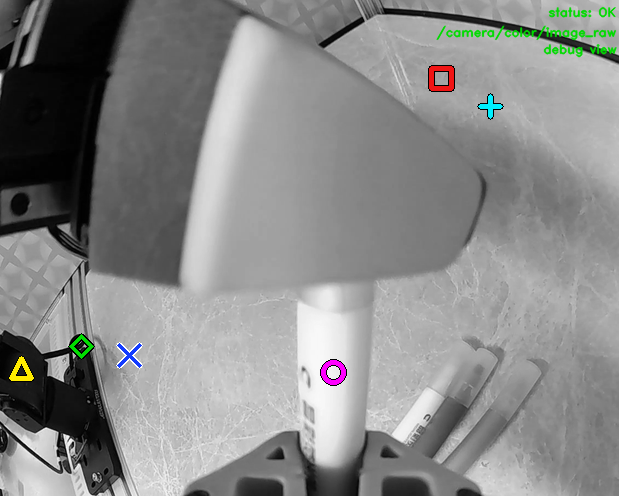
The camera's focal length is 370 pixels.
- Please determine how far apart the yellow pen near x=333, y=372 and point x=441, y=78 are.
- 41.8 centimeters
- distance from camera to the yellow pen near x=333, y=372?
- 6.2 centimeters
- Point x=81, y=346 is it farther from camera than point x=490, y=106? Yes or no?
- yes
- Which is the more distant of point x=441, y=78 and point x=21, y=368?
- point x=441, y=78
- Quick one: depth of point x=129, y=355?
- 35.9 centimeters
